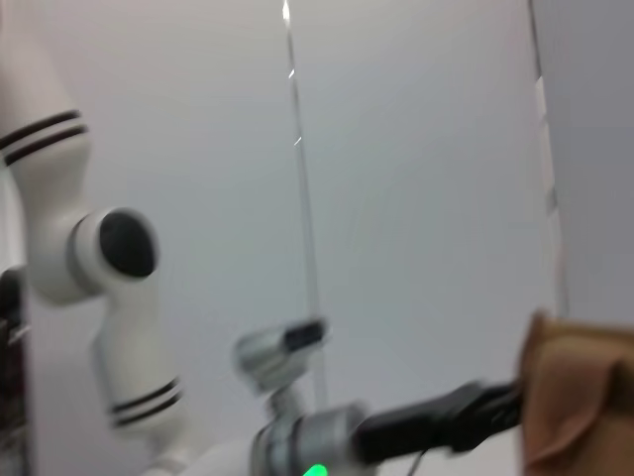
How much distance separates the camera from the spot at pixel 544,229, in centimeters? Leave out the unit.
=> 95.5
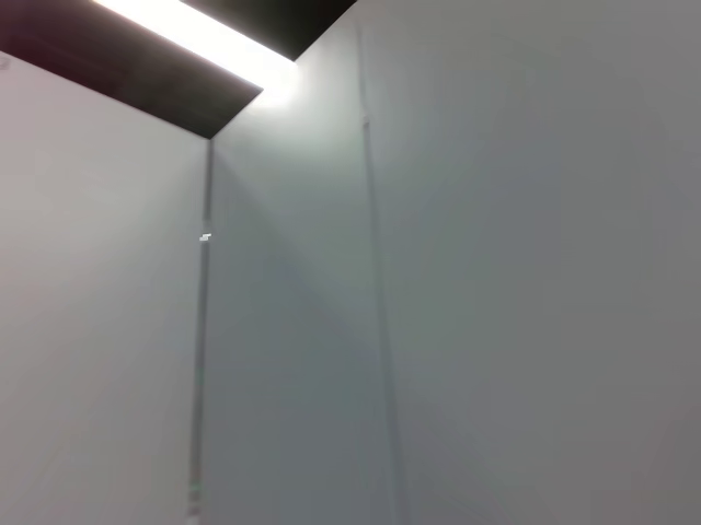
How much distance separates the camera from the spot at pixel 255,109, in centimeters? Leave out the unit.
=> 102.9
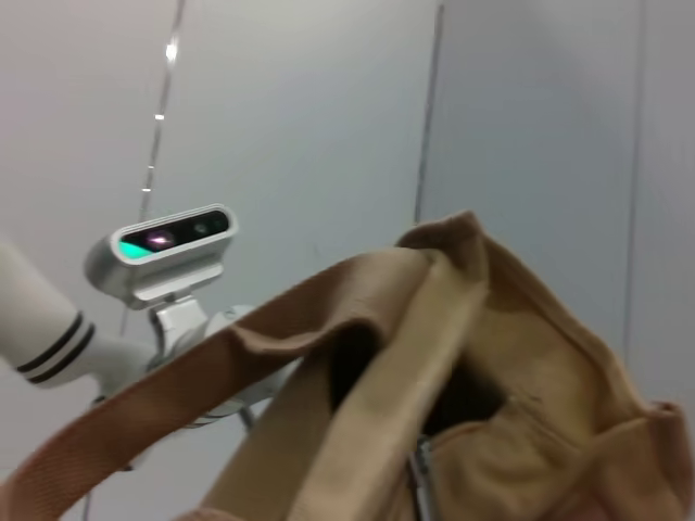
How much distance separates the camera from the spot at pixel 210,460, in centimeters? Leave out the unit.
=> 84.1
